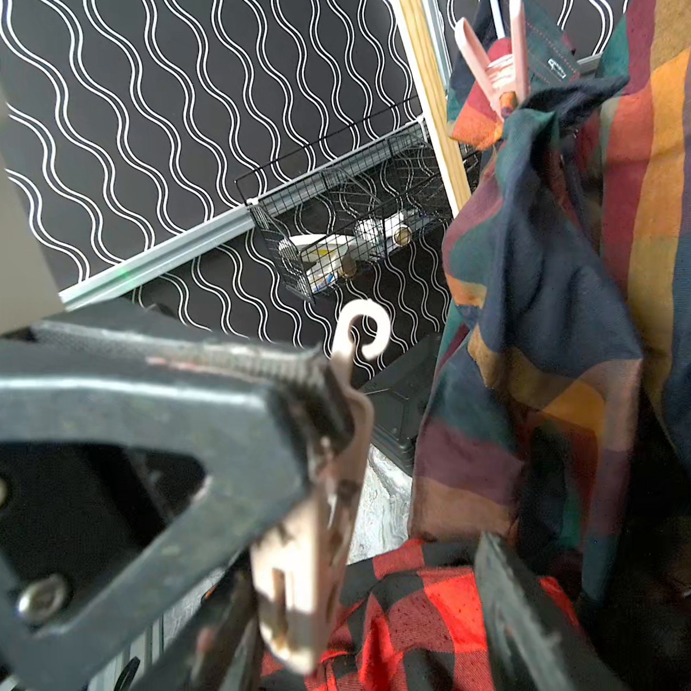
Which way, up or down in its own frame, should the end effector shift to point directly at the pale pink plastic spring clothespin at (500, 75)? up
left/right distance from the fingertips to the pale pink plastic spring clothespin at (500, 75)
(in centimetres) 5.9 centimetres right
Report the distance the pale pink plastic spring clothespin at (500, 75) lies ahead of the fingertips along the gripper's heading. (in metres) approximately 0.170 metres
